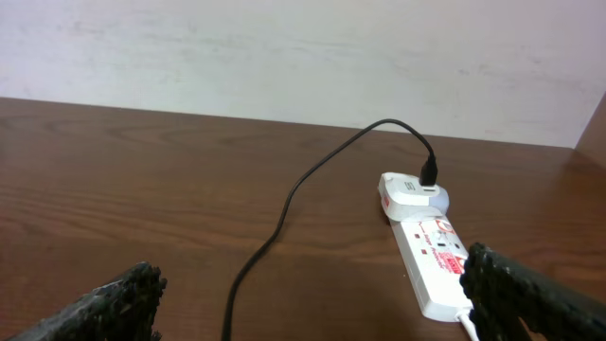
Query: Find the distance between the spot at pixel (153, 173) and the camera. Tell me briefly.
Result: Seen from the camera, the spot at pixel (153, 173) lies at a depth of 429 mm.
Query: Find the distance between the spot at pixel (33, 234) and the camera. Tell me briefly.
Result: Seen from the camera, the spot at pixel (33, 234) lies at a depth of 316 mm.
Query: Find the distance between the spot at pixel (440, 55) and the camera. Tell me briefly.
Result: Seen from the camera, the spot at pixel (440, 55) lies at a depth of 551 mm.
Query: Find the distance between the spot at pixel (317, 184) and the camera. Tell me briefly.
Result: Seen from the camera, the spot at pixel (317, 184) lies at a depth of 441 mm.
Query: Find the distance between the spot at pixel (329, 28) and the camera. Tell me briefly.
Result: Seen from the camera, the spot at pixel (329, 28) lies at a depth of 537 mm.
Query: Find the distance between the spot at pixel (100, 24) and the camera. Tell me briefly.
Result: Seen from the camera, the spot at pixel (100, 24) lies at a depth of 542 mm.
